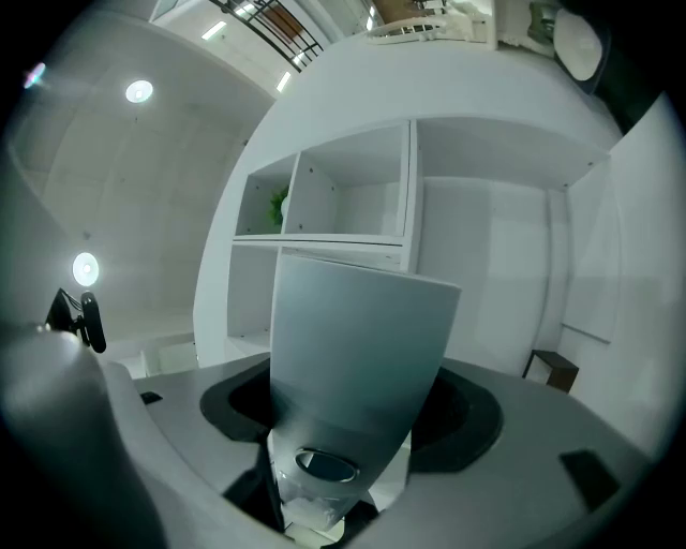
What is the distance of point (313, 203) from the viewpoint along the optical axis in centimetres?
47.1

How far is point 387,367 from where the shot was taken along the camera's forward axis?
2.58 inches

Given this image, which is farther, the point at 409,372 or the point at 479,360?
the point at 479,360

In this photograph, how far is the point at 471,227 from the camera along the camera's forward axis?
38.6 cm

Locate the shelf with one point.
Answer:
[343, 193]

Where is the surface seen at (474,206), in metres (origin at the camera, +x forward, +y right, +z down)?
(0.379, 0.377, -0.197)

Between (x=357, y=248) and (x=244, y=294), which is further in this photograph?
(x=244, y=294)

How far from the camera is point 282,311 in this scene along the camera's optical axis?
7.1 centimetres

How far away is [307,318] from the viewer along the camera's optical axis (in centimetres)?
7.0

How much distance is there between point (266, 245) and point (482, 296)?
0.626 m

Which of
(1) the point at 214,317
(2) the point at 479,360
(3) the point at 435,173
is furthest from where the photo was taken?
(1) the point at 214,317

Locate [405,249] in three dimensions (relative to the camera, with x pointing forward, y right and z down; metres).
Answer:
(0.255, 0.099, -0.041)

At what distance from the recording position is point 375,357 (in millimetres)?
66

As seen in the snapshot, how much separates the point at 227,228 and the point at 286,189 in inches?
34.71

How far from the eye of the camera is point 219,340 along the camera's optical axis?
1.115 meters

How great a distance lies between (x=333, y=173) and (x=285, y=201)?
18.3cm

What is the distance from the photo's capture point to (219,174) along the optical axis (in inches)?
95.49

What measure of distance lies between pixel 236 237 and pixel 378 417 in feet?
2.132
